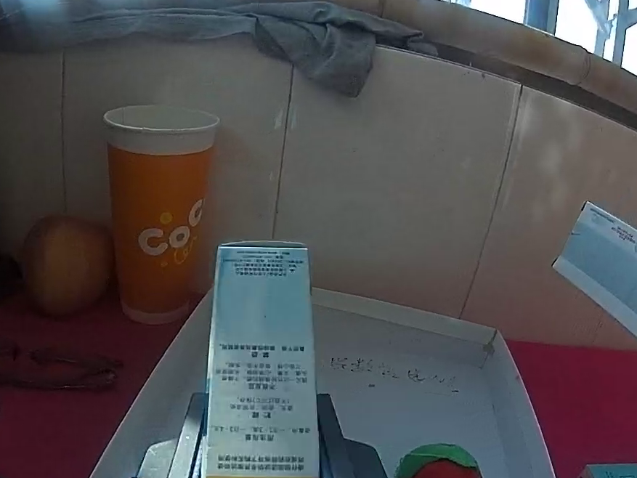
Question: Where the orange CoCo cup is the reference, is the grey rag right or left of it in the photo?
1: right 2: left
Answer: 1

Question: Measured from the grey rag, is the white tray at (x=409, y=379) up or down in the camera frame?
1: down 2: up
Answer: 1

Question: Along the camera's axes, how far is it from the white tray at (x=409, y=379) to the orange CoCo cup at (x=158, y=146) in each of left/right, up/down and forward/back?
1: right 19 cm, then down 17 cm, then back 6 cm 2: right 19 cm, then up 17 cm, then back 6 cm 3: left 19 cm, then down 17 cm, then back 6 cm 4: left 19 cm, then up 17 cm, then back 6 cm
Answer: 4

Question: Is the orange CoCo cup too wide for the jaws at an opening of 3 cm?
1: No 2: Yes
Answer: 2

